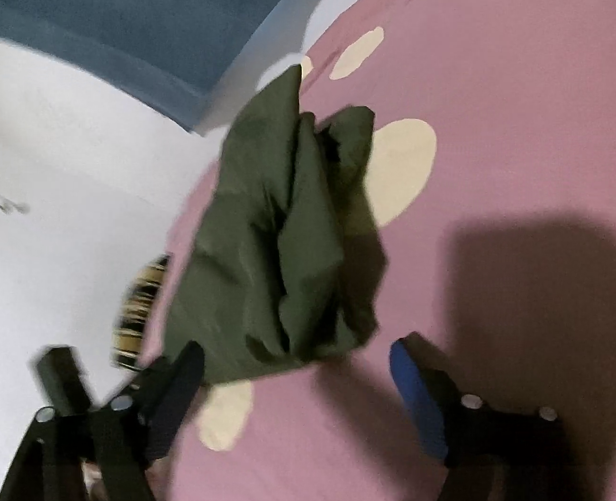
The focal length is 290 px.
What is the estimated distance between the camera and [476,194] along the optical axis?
5.31 inches

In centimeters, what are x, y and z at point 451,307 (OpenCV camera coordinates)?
(6.9, 2.6, 12.5)

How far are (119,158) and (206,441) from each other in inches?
49.85

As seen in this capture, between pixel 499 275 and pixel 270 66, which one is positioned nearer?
pixel 499 275

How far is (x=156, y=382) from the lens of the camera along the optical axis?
0.08 meters

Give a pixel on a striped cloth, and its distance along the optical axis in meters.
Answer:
(139, 303), 0.815 meters

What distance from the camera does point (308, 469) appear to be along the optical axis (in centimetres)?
14.3

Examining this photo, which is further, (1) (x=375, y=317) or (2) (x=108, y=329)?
(2) (x=108, y=329)

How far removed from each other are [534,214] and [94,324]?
4.678 feet

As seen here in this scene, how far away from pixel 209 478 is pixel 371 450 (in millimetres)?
207

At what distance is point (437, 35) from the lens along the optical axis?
21.1 centimetres

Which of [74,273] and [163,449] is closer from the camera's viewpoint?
[163,449]

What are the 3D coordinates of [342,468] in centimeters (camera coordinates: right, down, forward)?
(2.1, 12.0, 12.7)

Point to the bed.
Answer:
(511,103)

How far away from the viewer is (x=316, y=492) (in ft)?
0.42

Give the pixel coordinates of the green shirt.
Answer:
(278,241)

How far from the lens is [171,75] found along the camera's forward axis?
63.6 centimetres

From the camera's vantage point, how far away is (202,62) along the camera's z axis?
0.61 meters

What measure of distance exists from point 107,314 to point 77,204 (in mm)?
568

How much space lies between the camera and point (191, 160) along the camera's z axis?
3.450 ft
